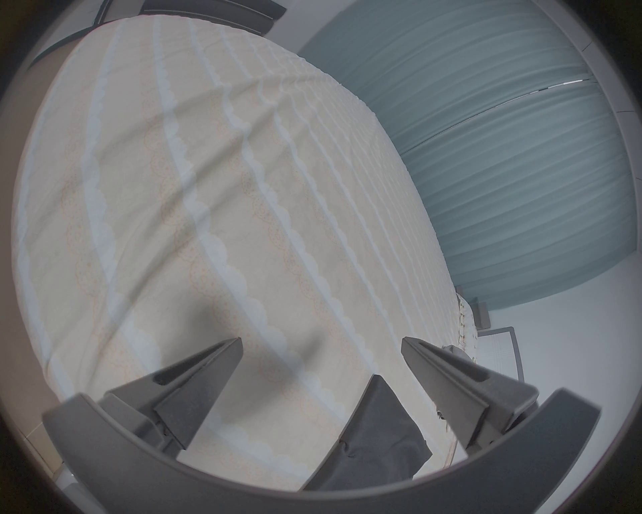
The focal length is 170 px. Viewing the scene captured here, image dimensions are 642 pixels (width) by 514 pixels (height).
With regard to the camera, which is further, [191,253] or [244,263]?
[244,263]

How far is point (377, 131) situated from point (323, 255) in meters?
0.884

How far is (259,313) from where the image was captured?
0.131m

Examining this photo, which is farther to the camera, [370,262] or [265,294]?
[370,262]

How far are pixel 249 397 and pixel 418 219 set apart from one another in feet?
2.726

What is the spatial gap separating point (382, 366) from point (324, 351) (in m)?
0.127

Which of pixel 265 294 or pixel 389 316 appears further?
pixel 389 316

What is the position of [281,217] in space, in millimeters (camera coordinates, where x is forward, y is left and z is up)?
(173, 40, 41)

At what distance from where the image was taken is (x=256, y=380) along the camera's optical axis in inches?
4.36

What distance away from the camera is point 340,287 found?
0.677 feet

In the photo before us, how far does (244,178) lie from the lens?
15.1cm

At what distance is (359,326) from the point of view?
0.697ft

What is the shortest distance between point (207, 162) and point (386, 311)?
309mm

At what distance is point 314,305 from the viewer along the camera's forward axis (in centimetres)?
17.2

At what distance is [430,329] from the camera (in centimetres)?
43.2

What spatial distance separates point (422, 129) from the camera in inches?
41.41

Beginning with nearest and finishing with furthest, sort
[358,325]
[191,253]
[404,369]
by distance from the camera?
[191,253] → [358,325] → [404,369]

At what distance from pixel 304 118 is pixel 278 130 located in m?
0.101

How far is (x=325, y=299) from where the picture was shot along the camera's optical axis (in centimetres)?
18.5

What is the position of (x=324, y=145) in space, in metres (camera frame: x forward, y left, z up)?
(0.281, -0.007, 0.202)

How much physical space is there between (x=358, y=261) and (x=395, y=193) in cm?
40.5

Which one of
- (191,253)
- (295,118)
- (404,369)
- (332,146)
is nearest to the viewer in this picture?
(191,253)

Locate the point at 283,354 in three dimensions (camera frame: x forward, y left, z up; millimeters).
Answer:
(134, 31, -82)
